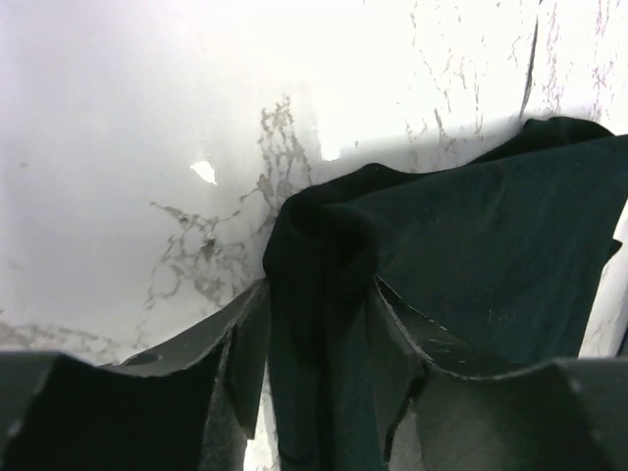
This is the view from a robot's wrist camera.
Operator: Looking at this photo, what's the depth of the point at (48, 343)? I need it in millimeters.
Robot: 114 millimeters
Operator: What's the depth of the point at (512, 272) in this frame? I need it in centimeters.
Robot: 22.6 centimeters
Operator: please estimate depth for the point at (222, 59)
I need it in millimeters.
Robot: 116 millimeters
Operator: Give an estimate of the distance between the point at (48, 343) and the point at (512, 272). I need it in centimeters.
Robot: 22.6 centimeters
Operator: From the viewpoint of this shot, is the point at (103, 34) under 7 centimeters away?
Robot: Nope
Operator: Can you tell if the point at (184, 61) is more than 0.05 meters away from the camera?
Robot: Yep
